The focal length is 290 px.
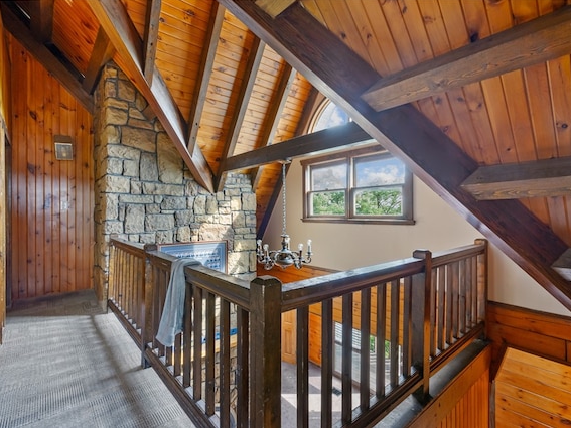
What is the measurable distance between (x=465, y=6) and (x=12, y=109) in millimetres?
5253

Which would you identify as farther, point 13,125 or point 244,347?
point 13,125

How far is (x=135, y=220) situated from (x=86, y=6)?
253 cm

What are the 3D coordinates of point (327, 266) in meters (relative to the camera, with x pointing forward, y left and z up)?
(5.15, -0.75, -0.93)

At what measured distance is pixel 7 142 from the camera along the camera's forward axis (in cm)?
375

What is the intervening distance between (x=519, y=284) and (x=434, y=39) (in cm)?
298

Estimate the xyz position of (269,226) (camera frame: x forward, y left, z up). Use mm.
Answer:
(6558, 362, -272)

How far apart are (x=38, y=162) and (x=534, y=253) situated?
566 centimetres

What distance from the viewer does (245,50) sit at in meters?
3.79

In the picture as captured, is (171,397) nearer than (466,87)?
No

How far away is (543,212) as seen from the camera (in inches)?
69.0

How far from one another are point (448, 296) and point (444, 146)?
1.42 m

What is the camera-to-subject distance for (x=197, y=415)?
5.17 ft

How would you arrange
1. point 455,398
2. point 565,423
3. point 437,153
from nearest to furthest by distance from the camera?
point 437,153 < point 455,398 < point 565,423

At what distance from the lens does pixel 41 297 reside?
408cm

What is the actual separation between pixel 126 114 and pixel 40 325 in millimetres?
2651

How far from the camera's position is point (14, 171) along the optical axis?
156 inches

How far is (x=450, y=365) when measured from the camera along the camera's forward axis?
2.50m

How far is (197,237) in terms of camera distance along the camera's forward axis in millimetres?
4677

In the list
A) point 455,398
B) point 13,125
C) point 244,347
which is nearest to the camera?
point 244,347

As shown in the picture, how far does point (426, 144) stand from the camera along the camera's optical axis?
5.55ft

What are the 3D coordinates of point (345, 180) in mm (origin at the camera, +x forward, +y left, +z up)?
(4847, -1011, 556)

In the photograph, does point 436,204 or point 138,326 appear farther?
point 436,204
